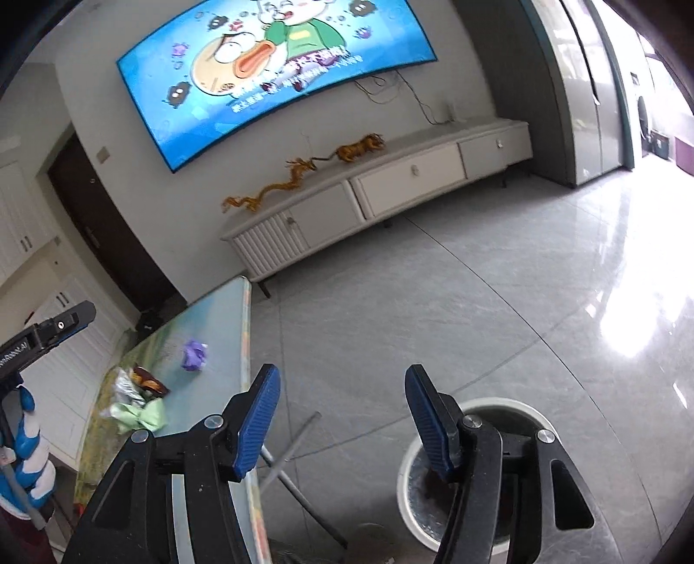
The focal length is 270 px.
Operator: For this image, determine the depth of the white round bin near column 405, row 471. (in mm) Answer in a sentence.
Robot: The estimated depth of the white round bin near column 405, row 471 from the camera is 323 mm.
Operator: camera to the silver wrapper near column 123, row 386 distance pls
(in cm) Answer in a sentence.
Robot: The silver wrapper near column 123, row 386 lies at roughly 31.1 cm from the camera.
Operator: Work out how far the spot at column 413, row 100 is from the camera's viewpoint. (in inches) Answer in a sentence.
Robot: The spot at column 413, row 100 lies at roughly 45.0 in from the camera.
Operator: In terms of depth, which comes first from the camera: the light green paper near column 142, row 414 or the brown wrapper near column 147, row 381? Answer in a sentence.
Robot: The light green paper near column 142, row 414 and the brown wrapper near column 147, row 381 differ in depth, and the closer of them is the light green paper.
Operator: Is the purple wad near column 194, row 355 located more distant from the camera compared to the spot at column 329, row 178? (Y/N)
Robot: N
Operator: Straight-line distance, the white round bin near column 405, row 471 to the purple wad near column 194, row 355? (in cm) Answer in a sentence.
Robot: The direct distance between the white round bin near column 405, row 471 and the purple wad near column 194, row 355 works out to 34.7 cm.
